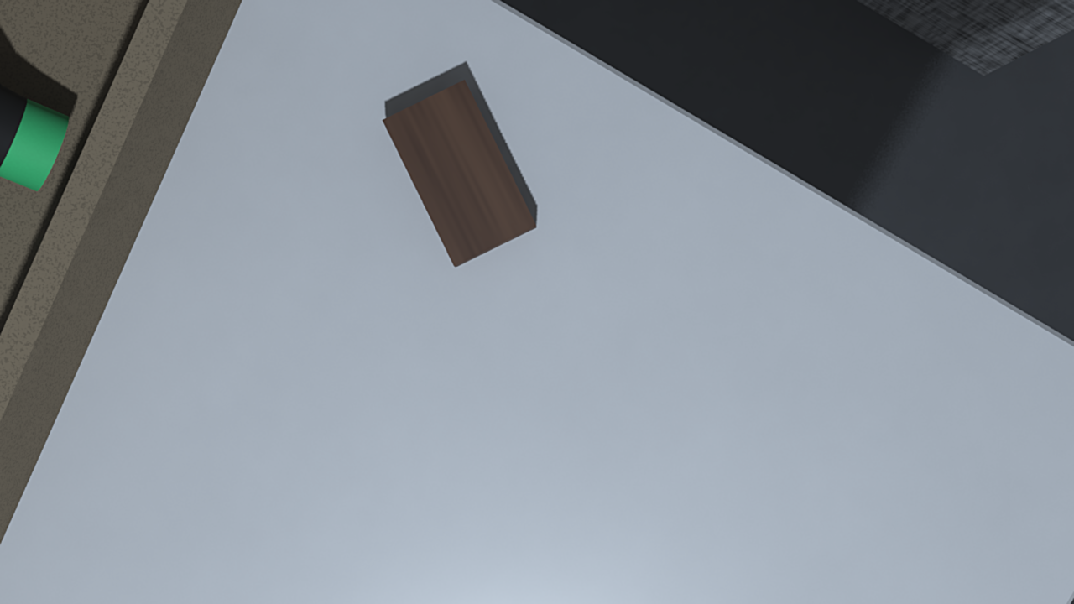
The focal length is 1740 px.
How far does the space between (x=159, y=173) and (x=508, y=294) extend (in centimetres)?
13.8

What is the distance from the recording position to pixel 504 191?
2.115 ft

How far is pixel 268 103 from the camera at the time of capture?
0.662 meters

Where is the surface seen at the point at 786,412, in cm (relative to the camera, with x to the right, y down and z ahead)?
(9.5, 4.2, 66.2)

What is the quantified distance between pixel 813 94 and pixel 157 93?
1065 mm

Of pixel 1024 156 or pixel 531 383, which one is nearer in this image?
pixel 531 383

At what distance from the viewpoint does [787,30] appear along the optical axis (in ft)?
5.210

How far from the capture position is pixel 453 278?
662 millimetres

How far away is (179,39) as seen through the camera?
59.8 cm

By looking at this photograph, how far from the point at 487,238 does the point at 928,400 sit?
17.8cm

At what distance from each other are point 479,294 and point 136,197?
0.432ft

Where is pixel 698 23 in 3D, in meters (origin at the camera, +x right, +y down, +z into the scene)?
(0.147, -0.254, 1.588)

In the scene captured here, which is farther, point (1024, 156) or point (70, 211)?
point (1024, 156)

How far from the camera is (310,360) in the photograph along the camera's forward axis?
662mm

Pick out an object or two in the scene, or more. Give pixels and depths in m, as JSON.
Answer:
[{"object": "block", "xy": [459, 174], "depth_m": 0.645}]

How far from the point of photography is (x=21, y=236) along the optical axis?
659mm

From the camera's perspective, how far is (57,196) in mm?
659
